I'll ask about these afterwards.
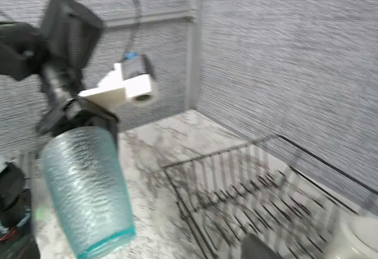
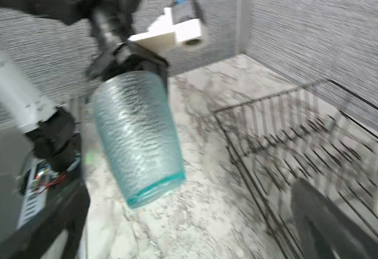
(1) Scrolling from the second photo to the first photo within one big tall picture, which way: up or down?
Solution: up
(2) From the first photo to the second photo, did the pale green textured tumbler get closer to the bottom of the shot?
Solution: no
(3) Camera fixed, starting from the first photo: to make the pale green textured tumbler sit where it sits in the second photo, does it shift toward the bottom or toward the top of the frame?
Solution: toward the top
